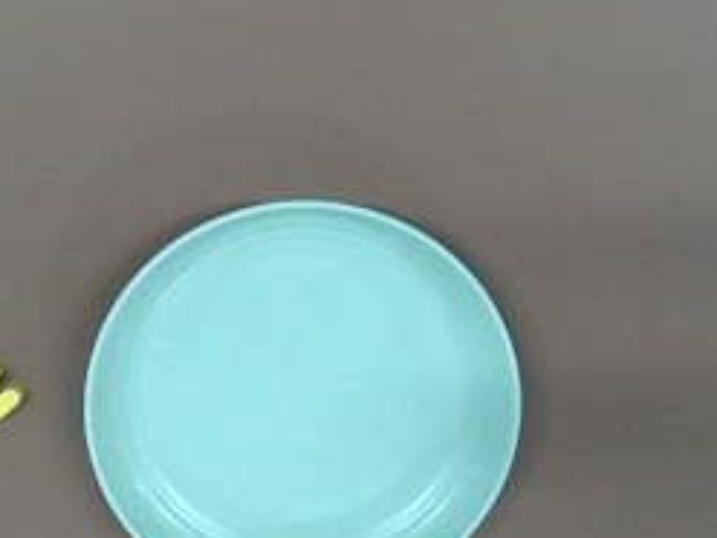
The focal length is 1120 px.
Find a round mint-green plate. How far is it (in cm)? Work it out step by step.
Location: (305, 377)
Endpoints: (85, 406), (518, 406)
Apparent size = 518 − 85 = 433 px
True size ≈ 19.8 cm
Distance = focal length × true size ÷ apparent size = 1120 × 19.8 ÷ 433 = 51.2 cm
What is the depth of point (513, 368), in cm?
50.7
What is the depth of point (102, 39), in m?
0.490
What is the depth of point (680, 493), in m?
0.549
